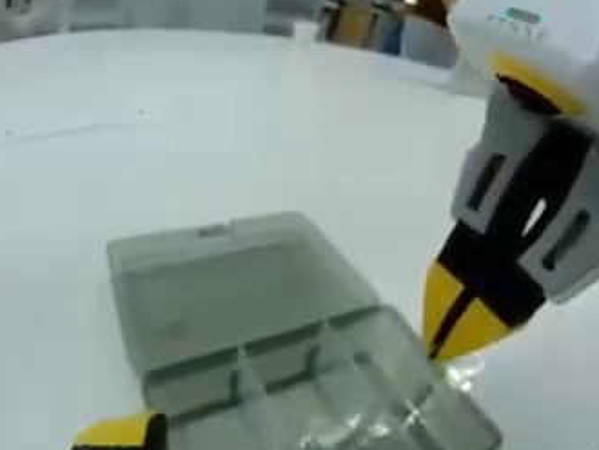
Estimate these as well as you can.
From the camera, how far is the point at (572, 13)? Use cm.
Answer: 6.2 cm
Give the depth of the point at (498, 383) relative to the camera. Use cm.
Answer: 25.6 cm
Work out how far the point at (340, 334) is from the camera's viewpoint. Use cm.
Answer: 23.9 cm
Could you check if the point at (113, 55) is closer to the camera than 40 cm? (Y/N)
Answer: N
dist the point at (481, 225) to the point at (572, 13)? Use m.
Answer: 0.101 m
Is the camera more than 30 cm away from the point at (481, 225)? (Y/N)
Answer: N
